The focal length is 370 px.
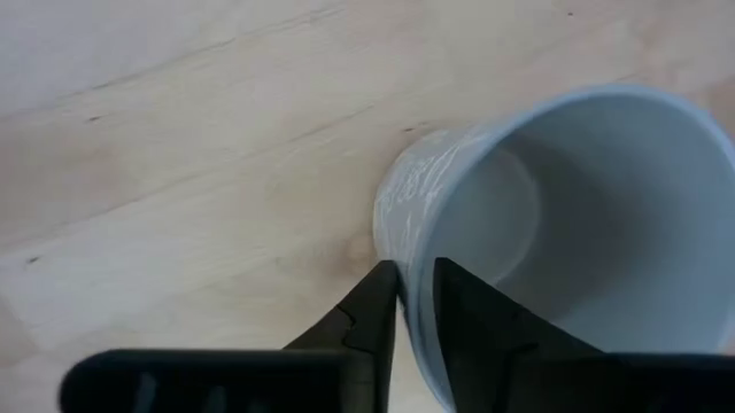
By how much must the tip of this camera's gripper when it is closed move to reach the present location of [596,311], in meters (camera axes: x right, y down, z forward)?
(0.072, 0.018, 0.025)

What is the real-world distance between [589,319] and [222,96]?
170mm

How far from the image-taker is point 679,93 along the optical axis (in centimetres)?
19.7

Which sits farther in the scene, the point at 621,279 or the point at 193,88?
the point at 193,88

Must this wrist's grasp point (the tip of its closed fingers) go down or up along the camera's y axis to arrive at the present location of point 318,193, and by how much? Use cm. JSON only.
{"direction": "up", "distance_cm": 2.7}

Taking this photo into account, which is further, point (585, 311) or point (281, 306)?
point (281, 306)

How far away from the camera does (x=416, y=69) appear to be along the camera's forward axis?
0.558 feet

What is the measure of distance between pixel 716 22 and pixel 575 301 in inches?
6.83

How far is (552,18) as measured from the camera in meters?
0.18

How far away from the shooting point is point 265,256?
0.17m

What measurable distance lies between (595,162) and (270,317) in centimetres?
15.6

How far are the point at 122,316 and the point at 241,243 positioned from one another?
0.06m

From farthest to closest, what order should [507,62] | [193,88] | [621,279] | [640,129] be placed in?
1. [507,62]
2. [193,88]
3. [621,279]
4. [640,129]

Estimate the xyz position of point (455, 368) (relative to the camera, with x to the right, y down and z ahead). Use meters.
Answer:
(0.017, 0.031, 0.072)

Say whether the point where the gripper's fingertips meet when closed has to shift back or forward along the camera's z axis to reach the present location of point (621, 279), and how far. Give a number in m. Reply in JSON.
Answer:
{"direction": "forward", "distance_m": 0.023}

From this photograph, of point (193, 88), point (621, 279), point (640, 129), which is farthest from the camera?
point (193, 88)

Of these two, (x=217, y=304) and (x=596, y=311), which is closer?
(x=596, y=311)

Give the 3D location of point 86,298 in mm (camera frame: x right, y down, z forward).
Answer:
(-127, 40, 164)

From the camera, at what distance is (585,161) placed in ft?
0.46

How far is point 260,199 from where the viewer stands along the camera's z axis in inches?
6.68

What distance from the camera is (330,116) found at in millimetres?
168

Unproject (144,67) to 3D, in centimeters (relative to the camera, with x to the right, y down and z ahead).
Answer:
(-9.3, -5.9, 15.1)

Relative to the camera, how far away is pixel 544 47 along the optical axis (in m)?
0.18

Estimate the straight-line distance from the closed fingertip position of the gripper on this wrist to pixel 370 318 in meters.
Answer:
0.04

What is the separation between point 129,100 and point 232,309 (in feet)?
0.34

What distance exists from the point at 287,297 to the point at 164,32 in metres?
0.13

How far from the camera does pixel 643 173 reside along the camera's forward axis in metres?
0.12
